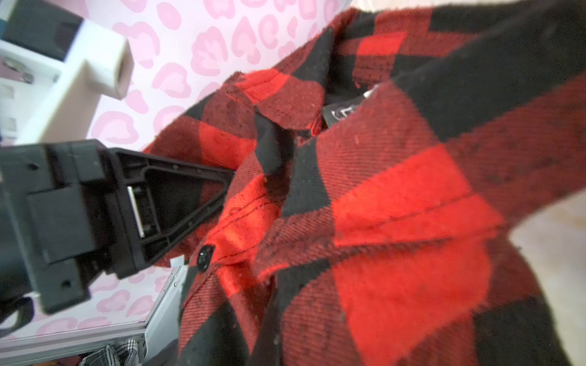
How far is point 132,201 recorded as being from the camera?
113 millimetres

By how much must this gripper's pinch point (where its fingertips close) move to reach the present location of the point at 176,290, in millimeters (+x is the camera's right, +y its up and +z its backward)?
(-281, -198, -412)

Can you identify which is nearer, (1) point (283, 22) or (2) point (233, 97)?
(2) point (233, 97)

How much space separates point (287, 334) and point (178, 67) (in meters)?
0.458

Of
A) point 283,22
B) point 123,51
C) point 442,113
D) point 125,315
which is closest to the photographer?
point 442,113

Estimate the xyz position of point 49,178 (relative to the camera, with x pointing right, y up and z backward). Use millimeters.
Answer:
(-94, 2, -80)

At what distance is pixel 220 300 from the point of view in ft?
0.300

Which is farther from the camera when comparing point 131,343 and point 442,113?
point 131,343

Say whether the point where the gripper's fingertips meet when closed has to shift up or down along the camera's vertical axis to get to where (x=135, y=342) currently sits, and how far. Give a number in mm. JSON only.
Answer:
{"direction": "down", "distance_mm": 326}

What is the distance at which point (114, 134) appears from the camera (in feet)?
1.202

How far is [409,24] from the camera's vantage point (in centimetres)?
9.5

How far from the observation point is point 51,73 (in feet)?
0.344

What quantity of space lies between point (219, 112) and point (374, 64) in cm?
10.4

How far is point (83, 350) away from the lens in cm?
44.9

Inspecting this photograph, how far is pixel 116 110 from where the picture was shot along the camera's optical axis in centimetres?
35.5

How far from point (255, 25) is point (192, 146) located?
0.407m

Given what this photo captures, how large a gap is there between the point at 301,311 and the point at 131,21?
45.9 centimetres

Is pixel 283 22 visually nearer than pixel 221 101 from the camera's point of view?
No

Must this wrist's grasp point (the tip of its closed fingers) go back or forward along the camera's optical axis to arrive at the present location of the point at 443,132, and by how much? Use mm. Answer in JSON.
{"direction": "back", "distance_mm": 42}

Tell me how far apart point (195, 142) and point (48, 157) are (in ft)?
0.248

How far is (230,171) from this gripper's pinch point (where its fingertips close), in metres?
0.097

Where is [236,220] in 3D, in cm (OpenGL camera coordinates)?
(-2.8, -1.8, -10.5)

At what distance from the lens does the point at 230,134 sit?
5.80 inches

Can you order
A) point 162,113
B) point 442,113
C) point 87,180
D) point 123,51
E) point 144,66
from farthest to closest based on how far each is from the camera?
1. point 162,113
2. point 144,66
3. point 123,51
4. point 87,180
5. point 442,113

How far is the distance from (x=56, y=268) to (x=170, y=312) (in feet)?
1.750

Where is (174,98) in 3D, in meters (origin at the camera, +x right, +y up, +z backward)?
(-0.227, 0.155, -0.401)

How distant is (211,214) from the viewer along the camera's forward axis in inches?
5.69
